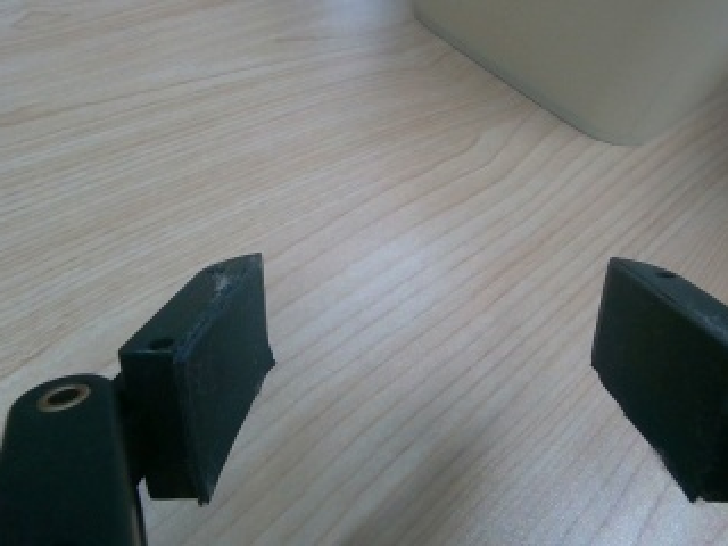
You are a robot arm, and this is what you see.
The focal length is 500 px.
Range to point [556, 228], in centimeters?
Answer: Its depth is about 17.4 cm.
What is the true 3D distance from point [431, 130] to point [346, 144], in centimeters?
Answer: They're about 3.6 cm apart.
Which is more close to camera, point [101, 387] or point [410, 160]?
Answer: Looks like point [101, 387].
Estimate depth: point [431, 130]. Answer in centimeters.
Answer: About 19.8 cm.
